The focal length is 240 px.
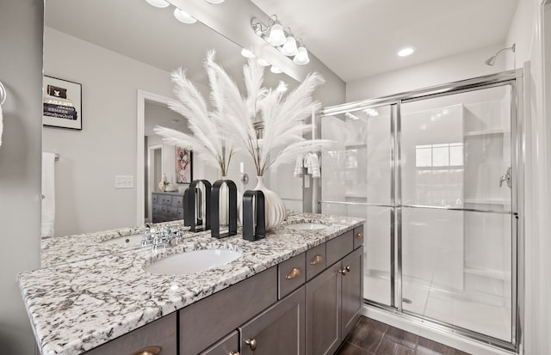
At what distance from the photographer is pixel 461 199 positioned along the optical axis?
2.12m

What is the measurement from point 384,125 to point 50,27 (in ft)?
8.03

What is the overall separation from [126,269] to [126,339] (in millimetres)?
341

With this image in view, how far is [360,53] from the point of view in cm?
248

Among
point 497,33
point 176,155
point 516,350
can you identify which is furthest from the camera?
point 497,33

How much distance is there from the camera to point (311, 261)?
121 centimetres

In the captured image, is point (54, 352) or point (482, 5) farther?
point (482, 5)

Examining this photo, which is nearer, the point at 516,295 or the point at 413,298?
the point at 516,295

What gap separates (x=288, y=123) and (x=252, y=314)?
0.94 meters

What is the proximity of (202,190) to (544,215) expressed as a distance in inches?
68.7

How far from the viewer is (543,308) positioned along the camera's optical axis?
3.96 feet

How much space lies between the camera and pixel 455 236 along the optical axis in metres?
2.30

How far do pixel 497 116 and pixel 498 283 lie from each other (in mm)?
1335

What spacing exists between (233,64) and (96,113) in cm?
90

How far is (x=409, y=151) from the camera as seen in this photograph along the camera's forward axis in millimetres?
2391

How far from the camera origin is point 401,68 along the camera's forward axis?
2.79m

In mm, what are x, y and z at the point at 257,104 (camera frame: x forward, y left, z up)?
(1346, 98, 407)

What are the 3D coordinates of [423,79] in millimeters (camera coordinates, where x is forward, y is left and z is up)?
(2684, -1639, 1090)

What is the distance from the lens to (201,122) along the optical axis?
133 cm

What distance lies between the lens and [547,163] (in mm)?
1173

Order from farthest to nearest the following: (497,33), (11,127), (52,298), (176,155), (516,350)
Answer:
1. (497,33)
2. (516,350)
3. (176,155)
4. (11,127)
5. (52,298)

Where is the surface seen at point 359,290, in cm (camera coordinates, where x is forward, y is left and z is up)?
(181, -63, -85)

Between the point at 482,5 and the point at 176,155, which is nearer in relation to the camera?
the point at 176,155
